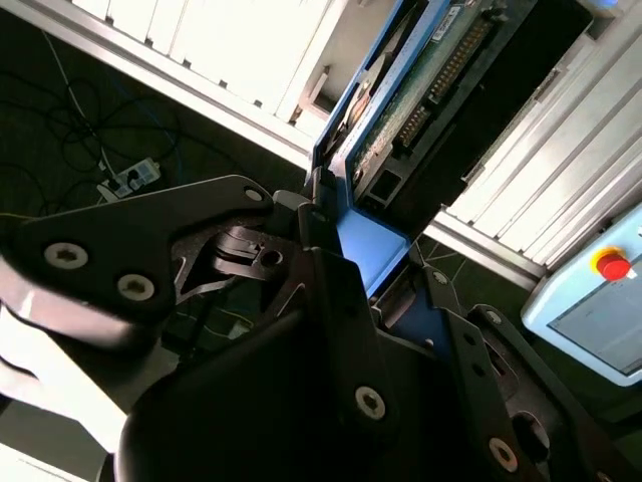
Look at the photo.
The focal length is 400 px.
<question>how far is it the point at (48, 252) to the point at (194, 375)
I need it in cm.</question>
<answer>It comes to 3.3 cm.</answer>
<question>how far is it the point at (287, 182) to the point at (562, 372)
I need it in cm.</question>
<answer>It comes to 153.4 cm.</answer>
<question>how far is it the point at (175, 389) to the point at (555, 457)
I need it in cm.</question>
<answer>It comes to 8.8 cm.</answer>
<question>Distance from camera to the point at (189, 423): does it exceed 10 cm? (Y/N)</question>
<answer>N</answer>
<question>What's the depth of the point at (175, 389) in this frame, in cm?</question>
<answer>I'd estimate 6.0 cm.</answer>
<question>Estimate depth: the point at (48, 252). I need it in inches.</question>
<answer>Maybe 2.6 in.</answer>
